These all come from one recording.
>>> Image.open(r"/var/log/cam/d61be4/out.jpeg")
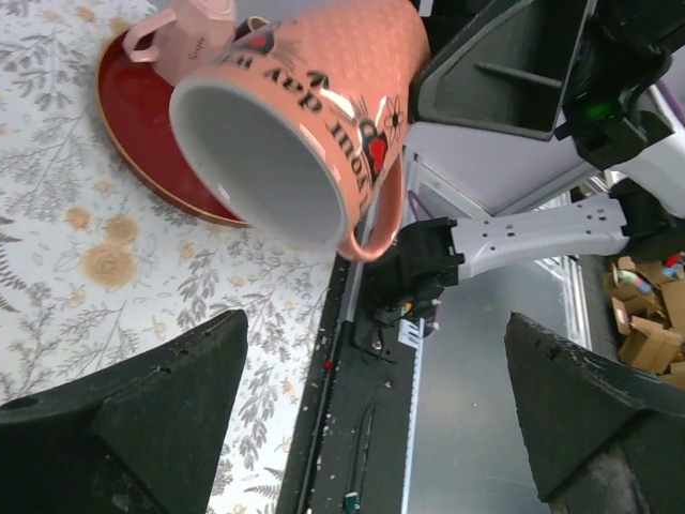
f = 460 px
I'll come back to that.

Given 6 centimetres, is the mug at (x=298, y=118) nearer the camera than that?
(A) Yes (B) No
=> B
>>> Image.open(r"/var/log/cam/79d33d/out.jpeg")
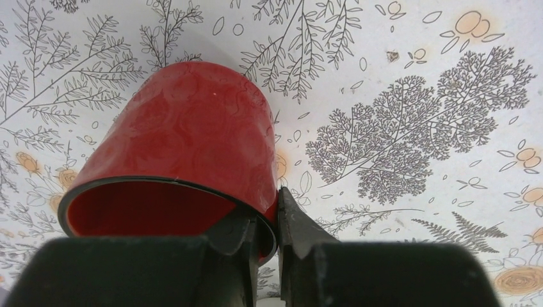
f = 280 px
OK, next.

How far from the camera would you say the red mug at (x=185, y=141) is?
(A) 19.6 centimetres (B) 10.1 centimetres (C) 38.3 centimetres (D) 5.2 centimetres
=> B
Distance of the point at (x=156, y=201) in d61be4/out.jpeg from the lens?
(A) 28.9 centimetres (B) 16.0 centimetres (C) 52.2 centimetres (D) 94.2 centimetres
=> C
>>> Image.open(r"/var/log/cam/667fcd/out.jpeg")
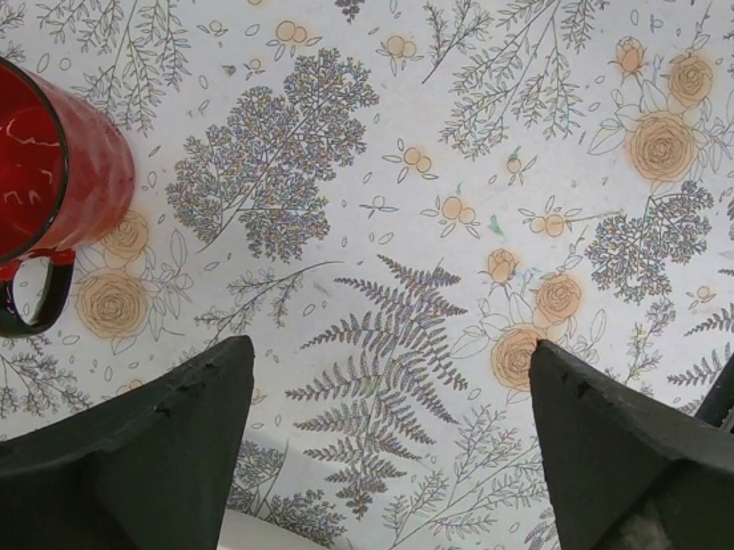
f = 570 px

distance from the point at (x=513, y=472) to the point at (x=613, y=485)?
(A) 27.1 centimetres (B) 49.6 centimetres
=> A
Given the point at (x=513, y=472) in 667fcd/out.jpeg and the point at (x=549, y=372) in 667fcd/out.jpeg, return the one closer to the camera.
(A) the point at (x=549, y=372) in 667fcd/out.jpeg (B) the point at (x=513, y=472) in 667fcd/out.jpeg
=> A
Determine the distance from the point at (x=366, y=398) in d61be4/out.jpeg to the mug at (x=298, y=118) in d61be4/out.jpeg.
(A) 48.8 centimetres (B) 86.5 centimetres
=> A
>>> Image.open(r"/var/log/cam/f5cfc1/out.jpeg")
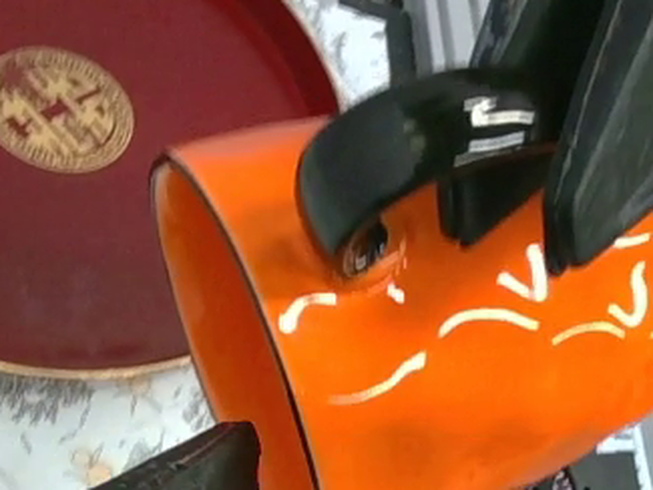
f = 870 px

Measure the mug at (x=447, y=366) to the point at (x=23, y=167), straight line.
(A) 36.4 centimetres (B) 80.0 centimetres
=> A
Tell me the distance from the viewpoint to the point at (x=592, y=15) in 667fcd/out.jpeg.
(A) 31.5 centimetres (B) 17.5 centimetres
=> A
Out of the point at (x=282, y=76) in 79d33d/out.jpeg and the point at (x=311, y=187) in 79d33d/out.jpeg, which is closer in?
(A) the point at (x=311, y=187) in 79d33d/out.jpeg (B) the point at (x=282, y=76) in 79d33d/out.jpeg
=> B
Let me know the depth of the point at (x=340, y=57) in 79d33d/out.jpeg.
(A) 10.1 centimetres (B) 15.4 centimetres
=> B
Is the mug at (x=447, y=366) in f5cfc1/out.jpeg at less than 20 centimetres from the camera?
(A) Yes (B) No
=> A
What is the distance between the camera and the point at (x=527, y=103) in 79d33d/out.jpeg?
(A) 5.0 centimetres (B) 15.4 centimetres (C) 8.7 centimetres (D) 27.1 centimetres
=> B
